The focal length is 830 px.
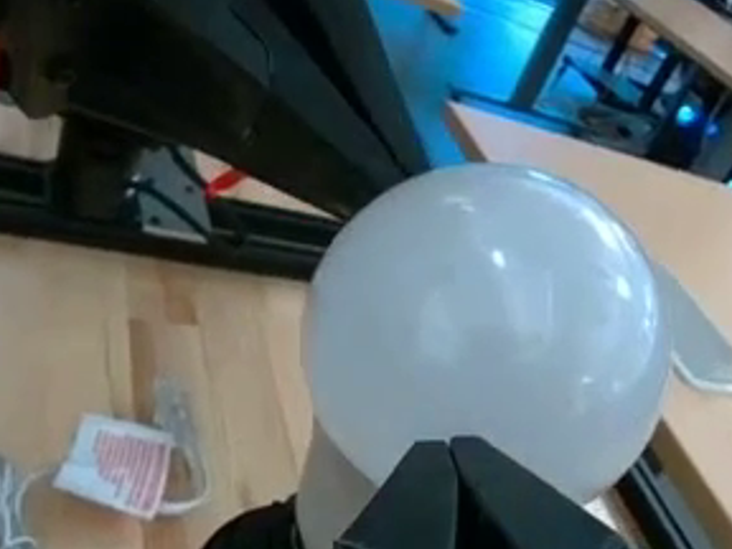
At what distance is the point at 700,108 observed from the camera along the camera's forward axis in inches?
131.53

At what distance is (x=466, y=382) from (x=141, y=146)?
0.514 m

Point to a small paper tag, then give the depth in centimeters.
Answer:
[115,463], 42.9 centimeters

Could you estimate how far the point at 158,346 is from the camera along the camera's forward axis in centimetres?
53.0

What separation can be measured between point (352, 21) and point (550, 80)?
12.099 ft

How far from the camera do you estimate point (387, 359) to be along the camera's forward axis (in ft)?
0.396

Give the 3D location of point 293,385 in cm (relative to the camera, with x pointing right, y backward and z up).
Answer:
(-4.7, -54.7, -7.3)

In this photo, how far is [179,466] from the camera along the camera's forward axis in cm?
45.4

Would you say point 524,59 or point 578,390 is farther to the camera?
point 524,59

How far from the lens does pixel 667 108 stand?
365.9 centimetres

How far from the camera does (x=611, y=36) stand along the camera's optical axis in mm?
3895

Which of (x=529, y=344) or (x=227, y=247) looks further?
(x=227, y=247)

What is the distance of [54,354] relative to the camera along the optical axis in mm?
490

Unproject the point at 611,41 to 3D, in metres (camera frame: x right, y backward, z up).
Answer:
(1.141, -3.877, 1.074)

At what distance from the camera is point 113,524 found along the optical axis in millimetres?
409

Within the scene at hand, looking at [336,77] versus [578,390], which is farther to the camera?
[336,77]

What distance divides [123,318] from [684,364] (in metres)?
0.503

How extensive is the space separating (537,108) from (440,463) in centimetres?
373.2
